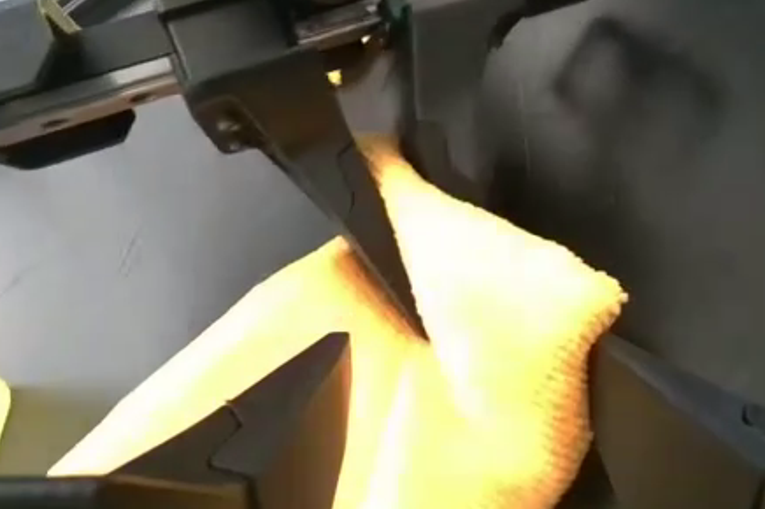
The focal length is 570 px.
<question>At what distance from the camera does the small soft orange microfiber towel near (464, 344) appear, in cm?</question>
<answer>~12.2 cm</answer>
